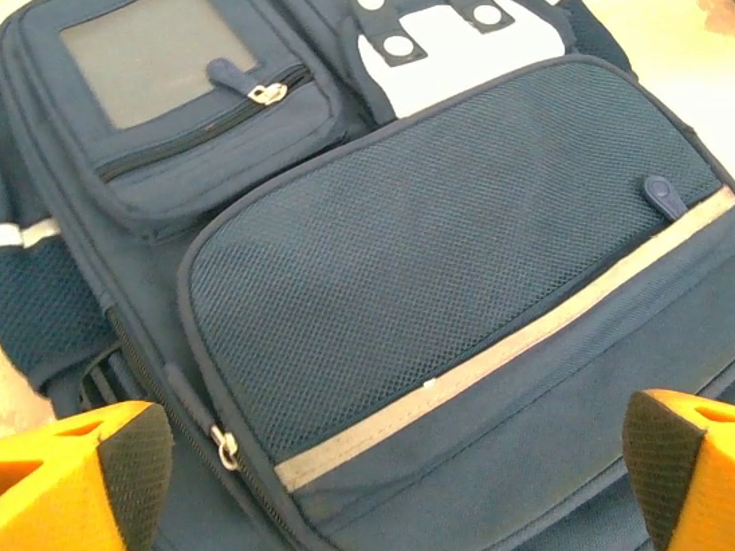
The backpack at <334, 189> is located 13.5 cm from the end effector's fingertips.
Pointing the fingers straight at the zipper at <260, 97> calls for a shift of 6.4 cm left and 1.7 cm up.
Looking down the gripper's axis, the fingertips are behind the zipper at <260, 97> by 18.7 cm.
